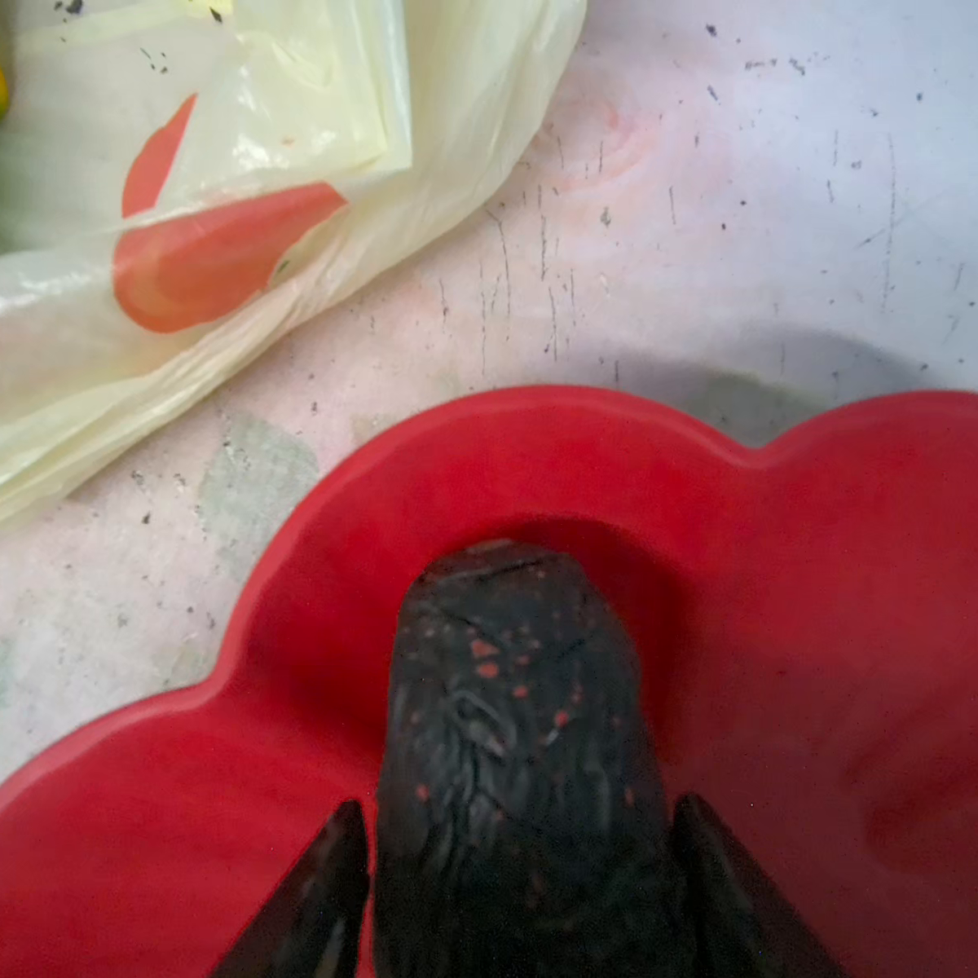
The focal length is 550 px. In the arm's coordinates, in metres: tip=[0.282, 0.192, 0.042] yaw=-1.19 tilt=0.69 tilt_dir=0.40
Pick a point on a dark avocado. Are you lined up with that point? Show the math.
Dark avocado: at (511, 720)
Spot straight below the gripper: (508, 819)
Error right in the image: about 0.001 m
Error up in the image: about 0.019 m
Image right, in the arm's axes = (cos(yaw), sin(yaw)) = (cos(-1.19), sin(-1.19)) = (0.372, -0.928)
Image up, in the arm's axes = (-sin(yaw), cos(yaw)) = (0.928, 0.372)
Move = error right * image right + error up * image up = 0.001 * (0.372, -0.928) + 0.019 * (0.928, 0.372) = (0.018, 0.006) m
New position = tip + move = (0.282, 0.192) + (0.018, 0.006) = (0.300, 0.198) m
Length of the move = sqrt(0.018^2 + 0.006^2) = 0.019 m
Lined up (within 0.02 m)? 0.019 < 0.02, so yes
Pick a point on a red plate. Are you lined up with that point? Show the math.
Red plate: at (561, 404)
Spot straight below the gripper: (508, 819)
Error right in the image: about 0.008 m
Error up in the image: about 0.061 m
Image right, in the arm's axes = (cos(yaw), sin(yaw)) = (cos(-1.19), sin(-1.19)) = (0.372, -0.928)
Image up, in the arm's axes = (-sin(yaw), cos(yaw)) = (0.928, 0.372)
Move = error right * image right + error up * image up = 0.008 * (0.372, -0.928) + 0.061 * (0.928, 0.372) = (0.060, 0.015) m
New position = tip + move = (0.282, 0.192) + (0.060, 0.015) = (0.342, 0.207) m
Length of the move = sqrt(0.060^2 + 0.015^2) = 0.062 m
Lined up (within 0.02 m)? 0.062 >= 0.02, so no
